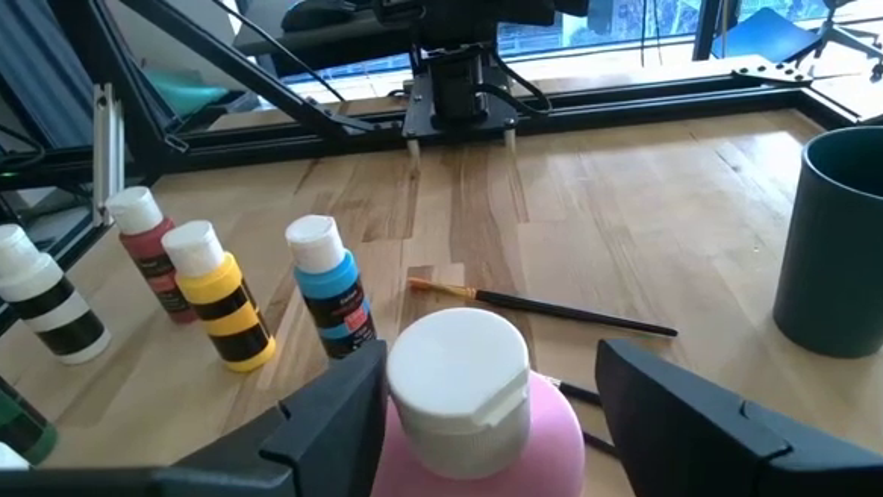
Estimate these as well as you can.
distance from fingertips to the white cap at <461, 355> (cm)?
1.9 cm

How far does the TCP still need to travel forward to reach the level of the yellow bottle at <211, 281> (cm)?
15.9 cm

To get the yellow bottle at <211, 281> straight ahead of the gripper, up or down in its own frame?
Down

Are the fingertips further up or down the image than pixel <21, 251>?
Down

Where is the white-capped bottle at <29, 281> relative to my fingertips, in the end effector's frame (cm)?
Left 27.4 cm, down 5.5 cm, forward 18.2 cm

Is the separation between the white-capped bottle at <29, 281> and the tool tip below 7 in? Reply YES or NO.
NO

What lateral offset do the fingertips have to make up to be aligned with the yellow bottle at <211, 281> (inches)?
Left 5.8 in

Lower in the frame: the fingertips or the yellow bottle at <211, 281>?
The fingertips

